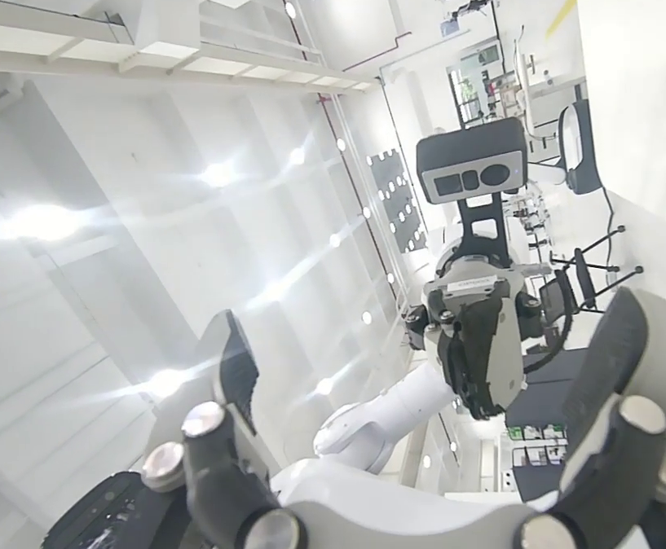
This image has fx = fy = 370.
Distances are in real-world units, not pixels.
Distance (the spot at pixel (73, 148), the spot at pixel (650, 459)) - 5.93m
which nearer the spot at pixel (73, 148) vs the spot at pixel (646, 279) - The spot at pixel (646, 279)
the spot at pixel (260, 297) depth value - 6.13m
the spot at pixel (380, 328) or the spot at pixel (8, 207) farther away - The spot at pixel (380, 328)
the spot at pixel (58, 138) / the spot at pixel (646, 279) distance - 6.11m
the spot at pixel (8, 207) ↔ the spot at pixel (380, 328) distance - 5.72m
